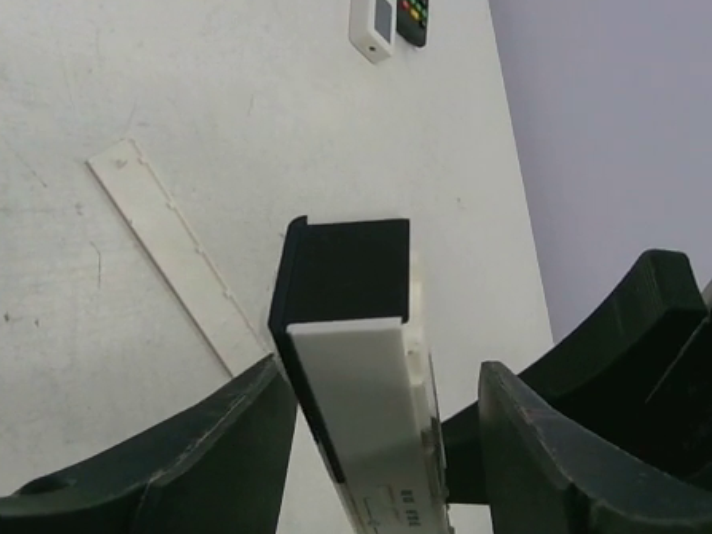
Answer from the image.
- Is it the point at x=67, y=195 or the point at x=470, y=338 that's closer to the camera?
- the point at x=67, y=195
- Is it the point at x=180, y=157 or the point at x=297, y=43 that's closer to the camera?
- the point at x=180, y=157
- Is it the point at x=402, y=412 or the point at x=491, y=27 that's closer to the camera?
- the point at x=402, y=412
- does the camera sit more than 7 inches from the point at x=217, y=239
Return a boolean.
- true
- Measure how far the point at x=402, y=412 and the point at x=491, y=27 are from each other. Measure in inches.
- 28.2 inches
